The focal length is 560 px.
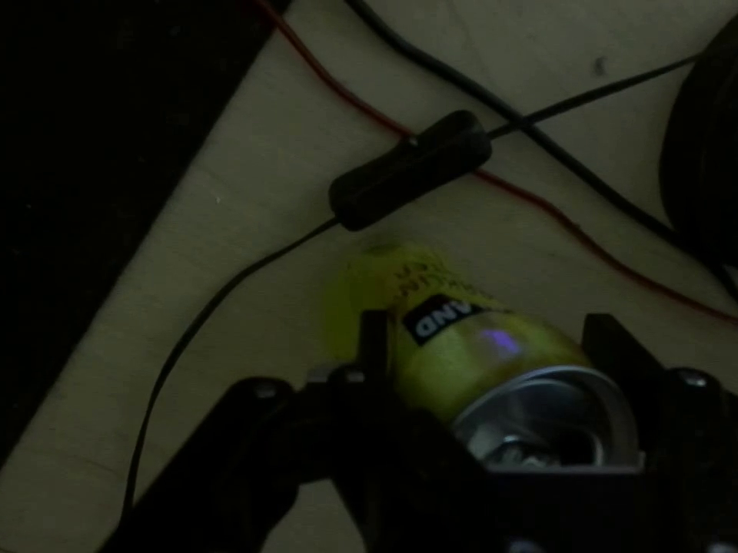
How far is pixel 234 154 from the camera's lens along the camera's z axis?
218 millimetres

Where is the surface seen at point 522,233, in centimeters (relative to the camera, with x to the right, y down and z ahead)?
(6.6, -1.8, 24.0)

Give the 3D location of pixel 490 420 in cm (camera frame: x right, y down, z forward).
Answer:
(2.8, 3.3, 13.0)

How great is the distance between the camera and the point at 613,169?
9.09 inches

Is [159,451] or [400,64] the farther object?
[159,451]

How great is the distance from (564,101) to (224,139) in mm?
132

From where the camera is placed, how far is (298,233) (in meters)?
0.233

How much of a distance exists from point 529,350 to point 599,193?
0.126m

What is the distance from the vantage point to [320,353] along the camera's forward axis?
257 millimetres

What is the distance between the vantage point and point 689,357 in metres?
0.274

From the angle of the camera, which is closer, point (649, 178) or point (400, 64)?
point (400, 64)

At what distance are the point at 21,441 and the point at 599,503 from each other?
0.871 ft

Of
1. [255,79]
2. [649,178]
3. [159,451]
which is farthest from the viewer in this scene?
[159,451]

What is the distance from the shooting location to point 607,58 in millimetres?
213

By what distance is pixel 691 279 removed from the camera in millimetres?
256

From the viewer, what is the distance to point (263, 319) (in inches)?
9.74

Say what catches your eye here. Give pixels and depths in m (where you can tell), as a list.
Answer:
- cord switch [410, 171]
- yellow can [488, 352]: 0.138 m

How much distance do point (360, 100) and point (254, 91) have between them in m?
0.039
